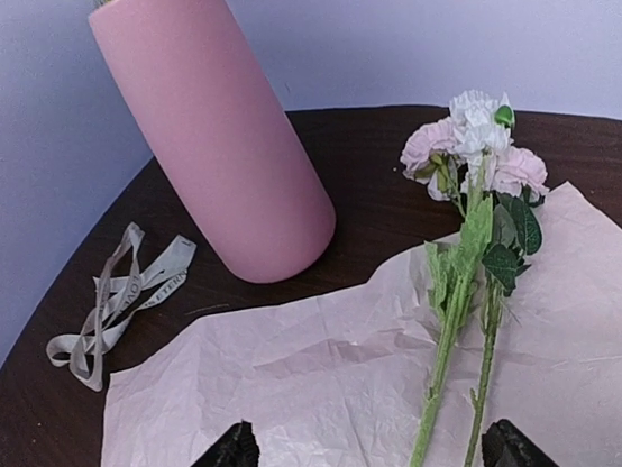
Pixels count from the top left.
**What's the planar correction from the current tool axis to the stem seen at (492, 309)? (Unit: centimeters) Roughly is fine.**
9 cm to the right, then 6 cm down.

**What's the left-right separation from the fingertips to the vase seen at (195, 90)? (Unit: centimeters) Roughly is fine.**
11 cm to the left.

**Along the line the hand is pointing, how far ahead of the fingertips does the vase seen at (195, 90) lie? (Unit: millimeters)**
171 mm.

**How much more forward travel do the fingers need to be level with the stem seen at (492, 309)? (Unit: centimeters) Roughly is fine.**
16 cm.

